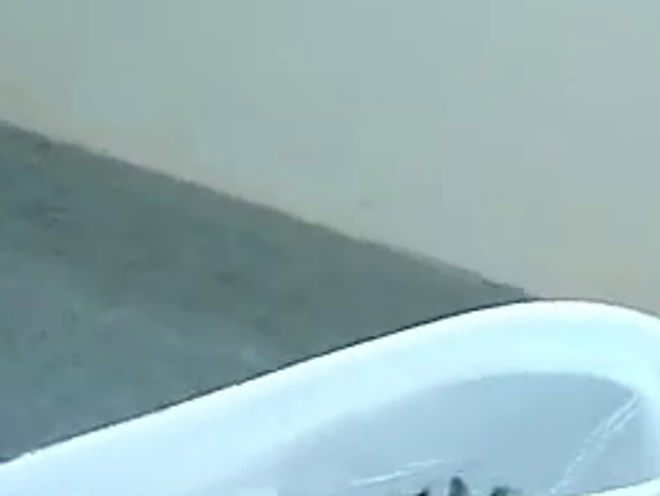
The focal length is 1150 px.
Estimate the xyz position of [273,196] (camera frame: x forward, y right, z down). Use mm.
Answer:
(569, -26, -24)

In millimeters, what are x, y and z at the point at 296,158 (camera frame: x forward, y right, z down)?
(556, -15, -42)

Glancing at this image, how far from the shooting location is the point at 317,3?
516 millimetres

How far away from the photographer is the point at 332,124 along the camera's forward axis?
543mm

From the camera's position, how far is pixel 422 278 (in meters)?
0.538

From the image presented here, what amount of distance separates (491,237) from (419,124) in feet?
0.214

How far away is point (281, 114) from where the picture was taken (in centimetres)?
54.7

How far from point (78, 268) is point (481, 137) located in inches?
7.10

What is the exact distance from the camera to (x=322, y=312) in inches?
19.74

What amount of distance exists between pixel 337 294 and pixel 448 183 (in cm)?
7.8

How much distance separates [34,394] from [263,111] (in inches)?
7.05

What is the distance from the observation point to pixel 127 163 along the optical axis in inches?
22.42

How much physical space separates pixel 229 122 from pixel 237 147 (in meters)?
0.013

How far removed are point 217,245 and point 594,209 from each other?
172 millimetres

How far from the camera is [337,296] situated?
513mm

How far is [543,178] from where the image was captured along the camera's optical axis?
53.0 cm

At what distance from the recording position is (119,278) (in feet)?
1.621

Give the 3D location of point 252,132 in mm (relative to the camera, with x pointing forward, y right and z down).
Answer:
(555, -35, -53)
